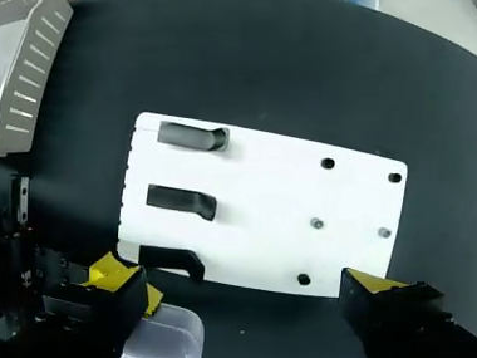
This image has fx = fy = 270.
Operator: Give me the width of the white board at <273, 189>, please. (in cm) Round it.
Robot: 16 cm
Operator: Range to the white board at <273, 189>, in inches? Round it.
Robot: 10 in
